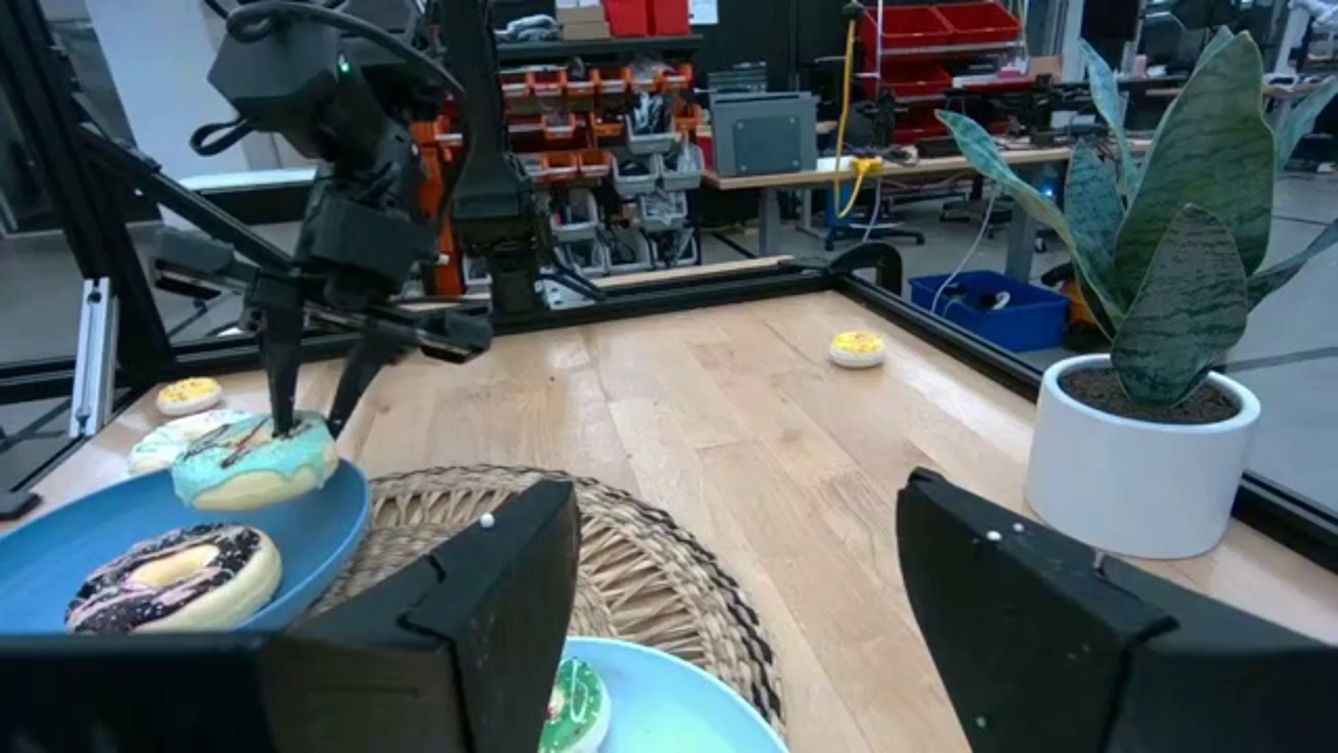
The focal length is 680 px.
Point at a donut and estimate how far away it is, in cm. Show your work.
Position in the image: (193, 578)
Edges: (87, 580), (279, 575)
Size in the image = √((279 - 87)² + (580 - 575)²) = 192 px
Physical size ≈ 8.8 cm
Distance from the camera = focal length × physical size / size in the image = 680 × 8.8 / 192 = 31.2 cm
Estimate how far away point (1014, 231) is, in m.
3.010
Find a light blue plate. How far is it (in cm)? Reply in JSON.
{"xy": [76, 536], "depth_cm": 36.5}
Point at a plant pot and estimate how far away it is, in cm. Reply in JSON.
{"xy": [1132, 480], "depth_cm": 32.8}
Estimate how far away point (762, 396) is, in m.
0.545
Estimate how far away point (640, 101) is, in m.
2.164
